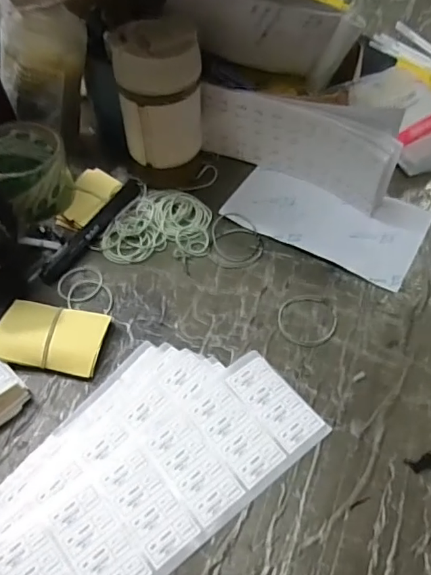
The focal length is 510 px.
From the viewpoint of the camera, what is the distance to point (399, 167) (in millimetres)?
577

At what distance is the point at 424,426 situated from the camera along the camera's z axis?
0.41 metres

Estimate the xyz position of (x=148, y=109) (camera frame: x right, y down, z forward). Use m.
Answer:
(-0.063, -0.169, 0.491)

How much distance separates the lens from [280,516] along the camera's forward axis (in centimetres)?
37.4

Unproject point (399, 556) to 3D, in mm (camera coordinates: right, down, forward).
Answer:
(130, 191, 358)

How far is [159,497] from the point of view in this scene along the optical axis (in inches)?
14.87

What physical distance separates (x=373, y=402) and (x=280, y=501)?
0.376ft

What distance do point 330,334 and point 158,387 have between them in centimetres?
16.1

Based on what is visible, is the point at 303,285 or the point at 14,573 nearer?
the point at 14,573

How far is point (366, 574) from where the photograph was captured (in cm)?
35.1

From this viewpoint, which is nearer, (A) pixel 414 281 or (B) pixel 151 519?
(B) pixel 151 519

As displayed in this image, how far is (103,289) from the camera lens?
495 millimetres

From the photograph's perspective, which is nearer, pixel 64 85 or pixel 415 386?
pixel 415 386

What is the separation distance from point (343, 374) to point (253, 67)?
0.36 meters

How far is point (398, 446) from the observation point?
1.326ft

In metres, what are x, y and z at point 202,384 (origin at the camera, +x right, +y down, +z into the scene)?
(-0.011, 0.082, 0.431)

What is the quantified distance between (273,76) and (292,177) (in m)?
0.12

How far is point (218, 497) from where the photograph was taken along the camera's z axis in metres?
0.38

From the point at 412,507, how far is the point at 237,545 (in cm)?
13.3

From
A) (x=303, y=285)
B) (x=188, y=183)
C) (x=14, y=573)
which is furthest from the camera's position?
(x=188, y=183)

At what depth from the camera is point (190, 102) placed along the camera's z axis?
51.1cm

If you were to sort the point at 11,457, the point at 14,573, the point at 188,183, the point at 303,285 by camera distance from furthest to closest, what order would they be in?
the point at 188,183
the point at 303,285
the point at 11,457
the point at 14,573

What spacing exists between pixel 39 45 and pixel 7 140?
3.81 inches
